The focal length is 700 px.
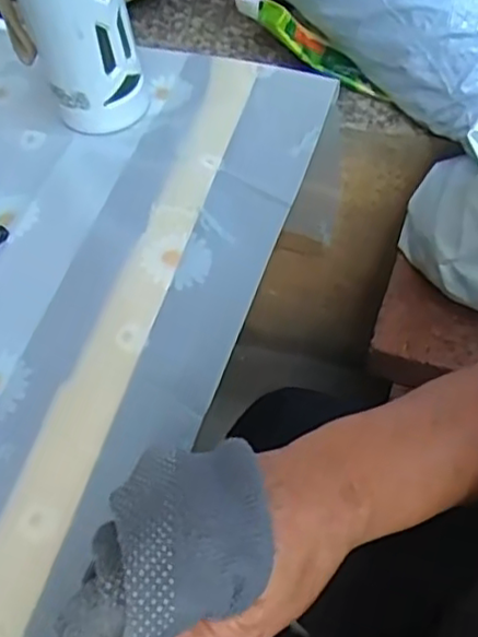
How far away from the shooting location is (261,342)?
1.018 metres

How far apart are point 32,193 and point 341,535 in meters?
0.359

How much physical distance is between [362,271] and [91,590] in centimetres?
65.1

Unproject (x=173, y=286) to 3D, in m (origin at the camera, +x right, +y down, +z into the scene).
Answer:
(-0.042, -0.021, 0.470)

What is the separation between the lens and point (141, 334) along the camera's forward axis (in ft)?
1.471

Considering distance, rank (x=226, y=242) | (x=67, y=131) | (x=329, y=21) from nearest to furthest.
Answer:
(x=226, y=242) → (x=67, y=131) → (x=329, y=21)

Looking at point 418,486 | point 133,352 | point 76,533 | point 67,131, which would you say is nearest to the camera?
point 418,486

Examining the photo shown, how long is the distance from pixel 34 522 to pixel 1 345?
0.403ft

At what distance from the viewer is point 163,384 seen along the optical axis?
448mm

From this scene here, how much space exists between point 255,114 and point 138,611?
424 millimetres

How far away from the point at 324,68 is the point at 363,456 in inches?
20.63

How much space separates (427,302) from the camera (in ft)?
2.053

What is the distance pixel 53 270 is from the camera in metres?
0.490

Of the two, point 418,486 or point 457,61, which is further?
point 457,61

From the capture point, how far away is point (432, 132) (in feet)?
2.157

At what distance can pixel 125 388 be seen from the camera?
0.433 metres

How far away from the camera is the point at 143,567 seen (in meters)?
0.254

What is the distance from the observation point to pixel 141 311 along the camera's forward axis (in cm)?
45.4

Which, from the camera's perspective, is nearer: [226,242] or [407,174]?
[226,242]

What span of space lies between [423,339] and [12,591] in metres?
0.388

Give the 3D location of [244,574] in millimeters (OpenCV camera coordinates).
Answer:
(2, 95, 260)

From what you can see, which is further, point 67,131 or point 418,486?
point 67,131

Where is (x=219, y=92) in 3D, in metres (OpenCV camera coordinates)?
(-0.015, -0.185, 0.579)
